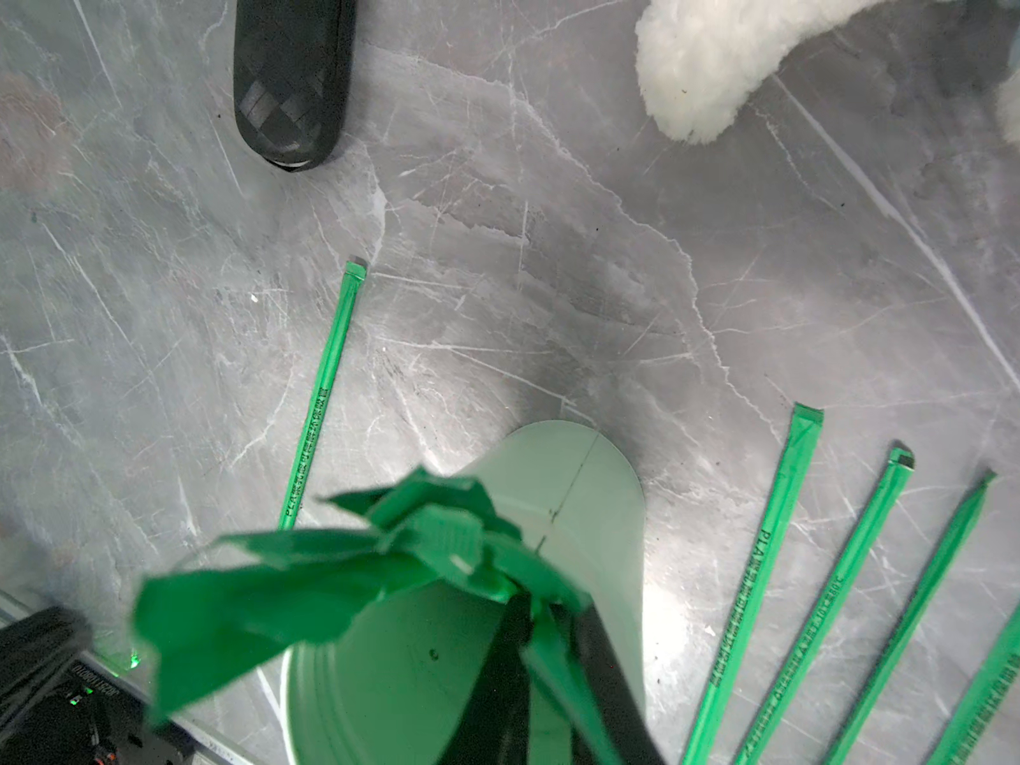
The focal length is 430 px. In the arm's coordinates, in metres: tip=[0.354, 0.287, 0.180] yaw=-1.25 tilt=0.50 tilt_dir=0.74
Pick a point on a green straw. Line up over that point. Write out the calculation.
Green straw: at (806, 418)
Spot straight below the gripper: (599, 463)
Error right in the image ≈ 0.107 m
Error up in the image ≈ 0.028 m
Image right, in the arm's axes = (cos(yaw), sin(yaw)) = (cos(-1.25), sin(-1.25)) = (0.315, -0.949)
Image up, in the arm's axes = (-sin(yaw), cos(yaw)) = (0.949, 0.315)
Move = error right × image right + error up × image up = 0.107 × (0.315, -0.949) + 0.028 × (0.949, 0.315) = (0.060, -0.093) m
Target = tip + move = (0.354, 0.287) + (0.060, -0.093) = (0.414, 0.194) m
Length of the move = √(0.060² + (-0.093)²) = 0.111 m
Lined up to begin with (within 0.02 m)? 0.111 ≥ 0.02, so no
